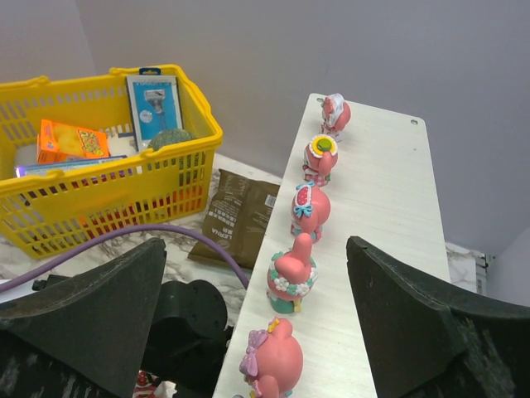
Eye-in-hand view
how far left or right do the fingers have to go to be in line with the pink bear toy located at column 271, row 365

Right 8mm.

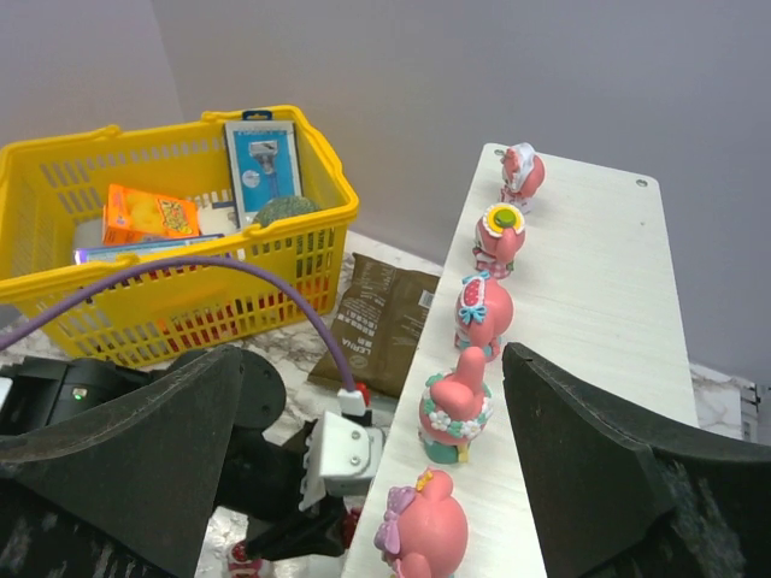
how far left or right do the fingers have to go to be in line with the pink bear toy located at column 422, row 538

Right 21mm.

